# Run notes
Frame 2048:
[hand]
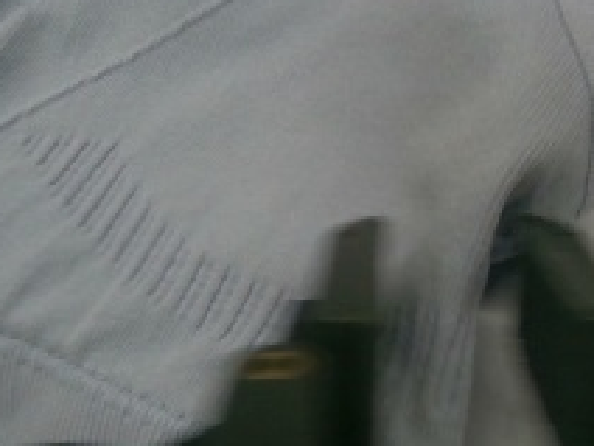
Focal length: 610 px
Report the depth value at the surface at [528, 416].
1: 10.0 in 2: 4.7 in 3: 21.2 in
2
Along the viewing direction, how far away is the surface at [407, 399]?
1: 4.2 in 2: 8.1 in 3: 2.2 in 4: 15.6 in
1
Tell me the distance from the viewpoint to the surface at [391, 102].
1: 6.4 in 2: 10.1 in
1
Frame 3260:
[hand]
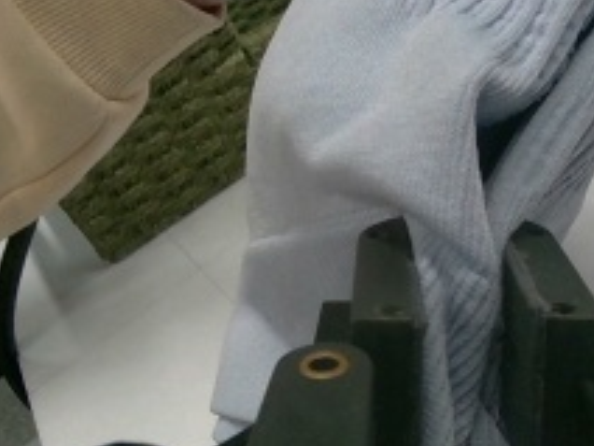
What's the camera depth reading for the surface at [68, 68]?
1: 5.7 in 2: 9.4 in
2
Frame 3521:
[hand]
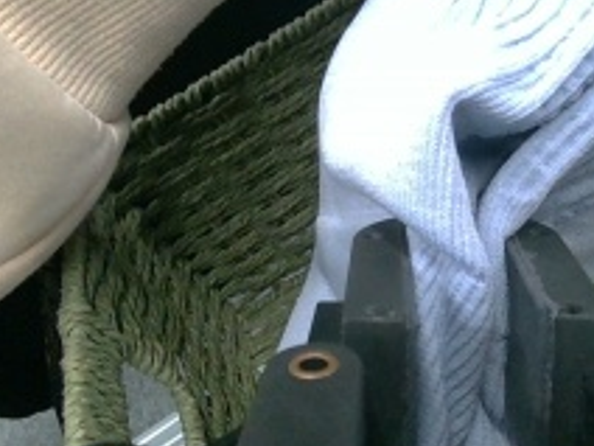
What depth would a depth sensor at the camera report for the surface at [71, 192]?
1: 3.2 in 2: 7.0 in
2
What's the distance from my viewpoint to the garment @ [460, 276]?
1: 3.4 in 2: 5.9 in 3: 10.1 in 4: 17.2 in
1
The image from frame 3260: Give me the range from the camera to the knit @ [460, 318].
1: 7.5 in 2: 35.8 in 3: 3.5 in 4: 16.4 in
3
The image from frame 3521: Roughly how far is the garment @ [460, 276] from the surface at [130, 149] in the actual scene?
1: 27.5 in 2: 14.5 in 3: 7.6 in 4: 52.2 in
3
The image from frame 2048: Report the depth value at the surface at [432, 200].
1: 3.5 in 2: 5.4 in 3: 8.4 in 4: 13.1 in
2
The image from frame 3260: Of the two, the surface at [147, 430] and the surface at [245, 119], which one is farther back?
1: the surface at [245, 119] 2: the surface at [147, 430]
1
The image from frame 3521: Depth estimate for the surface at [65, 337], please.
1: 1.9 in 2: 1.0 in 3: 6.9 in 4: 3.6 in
3
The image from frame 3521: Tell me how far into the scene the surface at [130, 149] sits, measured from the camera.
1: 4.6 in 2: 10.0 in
2
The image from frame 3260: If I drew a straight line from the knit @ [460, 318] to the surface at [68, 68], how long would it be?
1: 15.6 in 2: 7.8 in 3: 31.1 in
2
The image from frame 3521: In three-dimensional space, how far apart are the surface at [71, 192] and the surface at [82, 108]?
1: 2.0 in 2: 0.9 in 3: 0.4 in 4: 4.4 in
2
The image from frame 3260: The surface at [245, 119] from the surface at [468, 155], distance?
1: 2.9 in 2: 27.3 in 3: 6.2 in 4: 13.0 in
4
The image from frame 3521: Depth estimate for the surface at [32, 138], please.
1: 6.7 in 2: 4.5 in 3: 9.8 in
1
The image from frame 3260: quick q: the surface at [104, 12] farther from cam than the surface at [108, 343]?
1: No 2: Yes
1
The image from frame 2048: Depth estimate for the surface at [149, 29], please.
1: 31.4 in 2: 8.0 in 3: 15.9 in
2
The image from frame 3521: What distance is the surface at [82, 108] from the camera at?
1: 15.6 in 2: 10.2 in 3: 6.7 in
3
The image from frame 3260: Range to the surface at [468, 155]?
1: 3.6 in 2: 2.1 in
1
